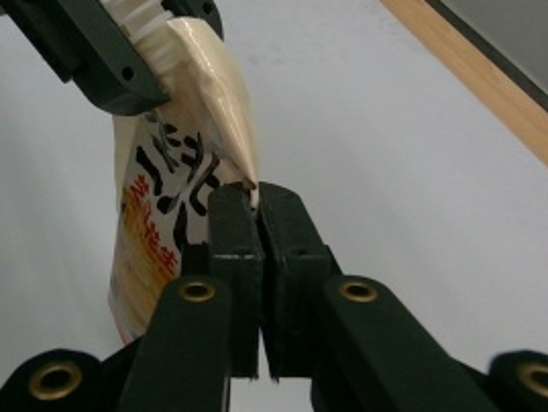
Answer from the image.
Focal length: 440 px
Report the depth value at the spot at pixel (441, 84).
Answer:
Around 440 mm.
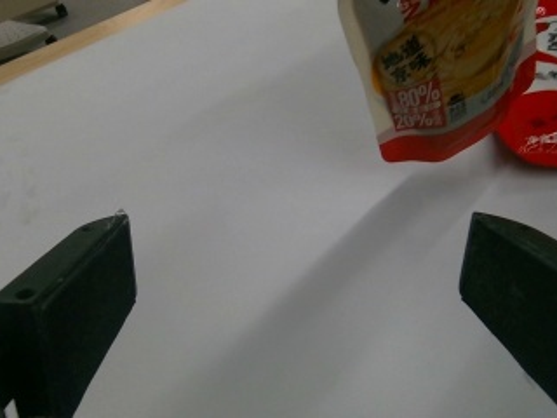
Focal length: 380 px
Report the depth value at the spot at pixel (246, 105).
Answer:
Around 292 mm.
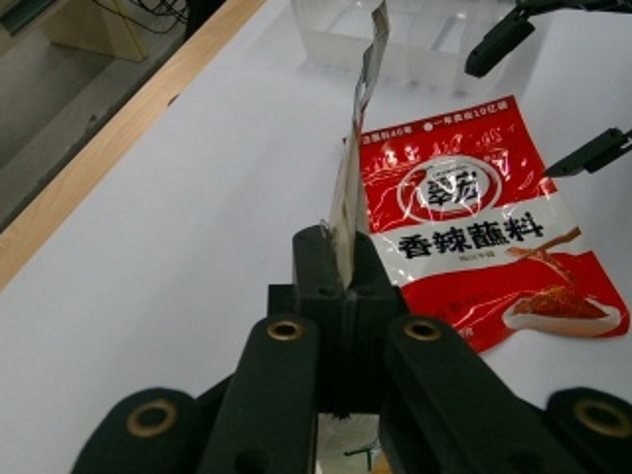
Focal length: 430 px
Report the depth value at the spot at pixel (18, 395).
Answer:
Around 333 mm.
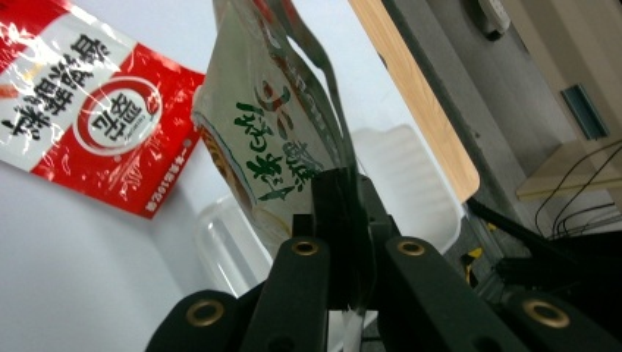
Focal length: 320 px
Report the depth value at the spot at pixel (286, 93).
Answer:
Around 102 mm.
